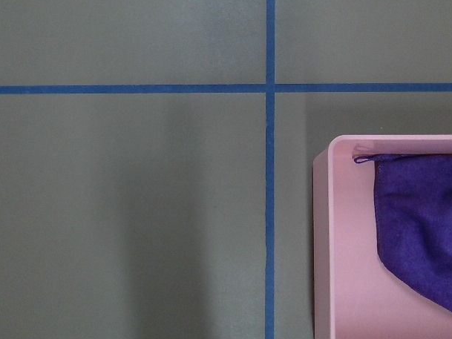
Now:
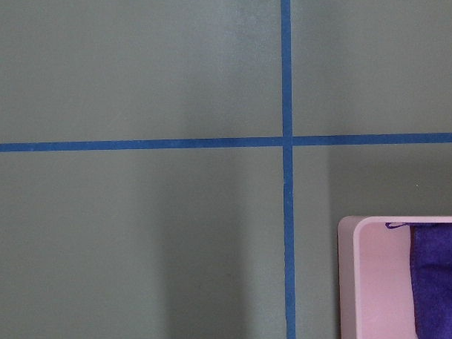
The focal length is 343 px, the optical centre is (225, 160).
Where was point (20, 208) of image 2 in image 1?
[14, 148]
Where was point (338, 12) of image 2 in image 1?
out of view
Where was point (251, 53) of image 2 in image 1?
[239, 8]
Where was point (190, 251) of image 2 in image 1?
[180, 186]
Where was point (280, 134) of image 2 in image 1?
[264, 81]
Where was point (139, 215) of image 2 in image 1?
[132, 154]
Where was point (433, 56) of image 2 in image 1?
[396, 17]
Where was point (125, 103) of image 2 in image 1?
[120, 50]
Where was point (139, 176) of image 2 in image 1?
[133, 118]
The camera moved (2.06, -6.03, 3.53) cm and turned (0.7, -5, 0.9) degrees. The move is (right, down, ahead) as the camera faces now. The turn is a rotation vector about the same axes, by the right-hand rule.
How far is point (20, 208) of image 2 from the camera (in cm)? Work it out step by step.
Match in image 1: (14, 148)
Lens distortion: small
With the camera's turn undone = (14, 148) rotated by (-0.7, 5, -0.9) degrees = (53, 156)
Disparity in y = 156 − 208 = -52 px
Pixels from centre = 156 − 160 = -4 px
Depth = (focal length × move down − pixels from centre × move ahead) / disparity = (343 × (-6.03) − (-4) × 3.53) / (-52) = (-2068.29 − (-14.12)) / (-52) = -2054.17 / (-52) = 39.5 cm
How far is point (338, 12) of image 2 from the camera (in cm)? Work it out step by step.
Match in image 1: out of view, so can't triangulate
Depth by eye ≈ 36.3 cm
